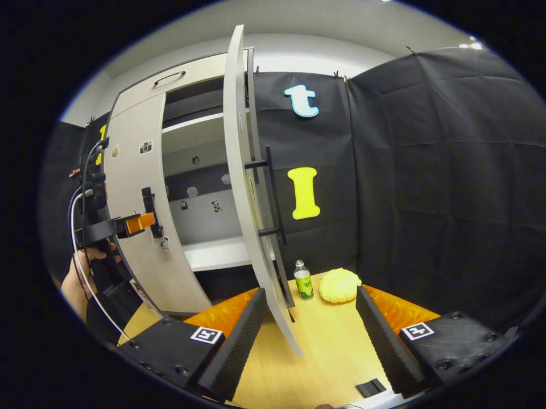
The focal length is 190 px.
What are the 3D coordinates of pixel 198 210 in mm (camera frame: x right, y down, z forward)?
(-314, 26, 713)

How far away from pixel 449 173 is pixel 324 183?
629 mm

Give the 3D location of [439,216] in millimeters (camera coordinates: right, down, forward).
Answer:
(714, 57, 540)

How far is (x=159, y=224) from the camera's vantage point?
0.424 meters

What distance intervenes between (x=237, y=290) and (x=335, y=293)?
36.6cm

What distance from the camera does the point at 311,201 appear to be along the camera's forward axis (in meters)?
0.916

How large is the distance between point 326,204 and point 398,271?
0.612m

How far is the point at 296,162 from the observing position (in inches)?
34.61

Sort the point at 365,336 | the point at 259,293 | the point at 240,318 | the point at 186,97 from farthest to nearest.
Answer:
the point at 186,97, the point at 365,336, the point at 259,293, the point at 240,318

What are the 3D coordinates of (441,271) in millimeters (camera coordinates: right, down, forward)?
(772, 368, 515)

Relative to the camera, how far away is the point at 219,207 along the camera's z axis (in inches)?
28.36

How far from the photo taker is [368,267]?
0.978 meters

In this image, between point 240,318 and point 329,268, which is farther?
point 329,268

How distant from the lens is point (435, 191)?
1.788ft

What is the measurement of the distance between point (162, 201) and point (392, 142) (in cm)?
98.5

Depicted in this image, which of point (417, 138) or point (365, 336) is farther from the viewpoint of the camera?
point (417, 138)

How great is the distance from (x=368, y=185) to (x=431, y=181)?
37.7 centimetres

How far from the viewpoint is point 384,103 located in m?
0.678

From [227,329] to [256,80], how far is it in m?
1.149

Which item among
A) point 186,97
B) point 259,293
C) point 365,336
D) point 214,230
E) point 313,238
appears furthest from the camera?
point 313,238

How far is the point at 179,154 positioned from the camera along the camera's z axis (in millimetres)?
670

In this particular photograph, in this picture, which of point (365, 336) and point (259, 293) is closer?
point (259, 293)

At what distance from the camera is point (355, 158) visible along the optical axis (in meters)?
0.949
